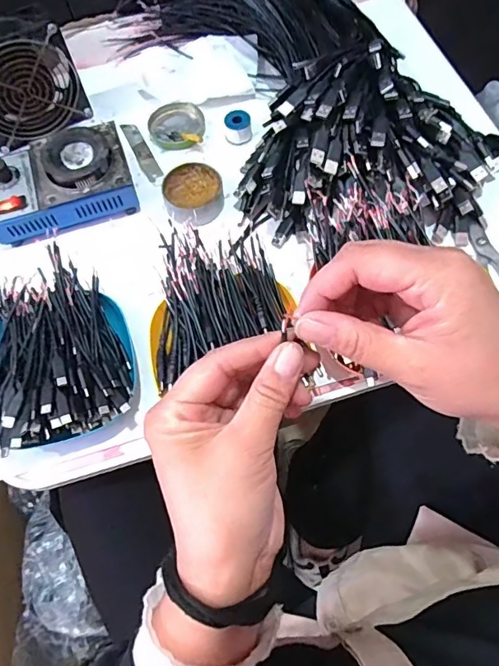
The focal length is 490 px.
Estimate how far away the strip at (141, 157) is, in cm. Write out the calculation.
Opposite edges: (126, 124), (158, 183)
Physical span ≈ 7.8 cm
Apparent span = √((158 - 126)² + (183 - 124)²) = 67 px
Distance from the camera = focal length · physical span / apparent span = 490 · 7.8 / 67 = 57.0 cm
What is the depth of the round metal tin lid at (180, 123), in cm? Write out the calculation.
Opposite edges: (147, 126), (205, 126)
Physical span ≈ 6.9 cm
Apparent span = 205 - 147 = 58 px
Distance from the camera = focal length · physical span / apparent span = 490 · 6.9 / 58 = 58.3 cm
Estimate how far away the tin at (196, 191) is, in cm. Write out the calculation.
Opposite edges: (194, 162), (194, 226)
Physical span ≈ 6.9 cm
Apparent span = 226 - 162 = 64 px
Distance from the camera = focal length · physical span / apparent span = 490 · 6.9 / 64 = 52.8 cm
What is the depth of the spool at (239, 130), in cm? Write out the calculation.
Opposite edges: (237, 110), (237, 145)
Physical span ≈ 4.1 cm
Apparent span = 145 - 110 = 35 px
Distance from the camera = focal length · physical span / apparent span = 490 · 4.1 / 35 = 57.4 cm
